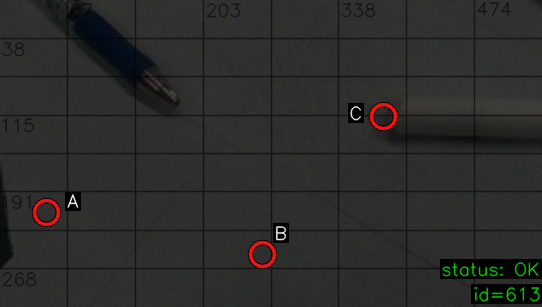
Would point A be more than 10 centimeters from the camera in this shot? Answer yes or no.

Yes

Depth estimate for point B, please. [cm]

18.4

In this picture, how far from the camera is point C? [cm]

20.5

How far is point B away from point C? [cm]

6.4

